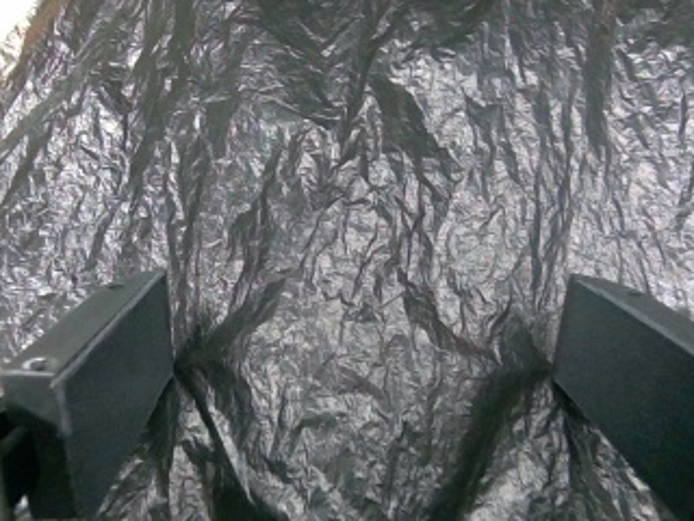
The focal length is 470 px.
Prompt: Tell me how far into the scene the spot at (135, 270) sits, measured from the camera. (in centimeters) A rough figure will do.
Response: 10

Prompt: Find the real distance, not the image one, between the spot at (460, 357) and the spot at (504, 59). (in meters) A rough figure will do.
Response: 0.09

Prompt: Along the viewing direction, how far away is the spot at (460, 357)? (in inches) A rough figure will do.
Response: 4

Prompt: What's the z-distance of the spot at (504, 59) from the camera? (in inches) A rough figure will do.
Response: 5

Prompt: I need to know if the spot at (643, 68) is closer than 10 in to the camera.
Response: yes

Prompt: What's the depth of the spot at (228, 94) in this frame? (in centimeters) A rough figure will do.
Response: 12

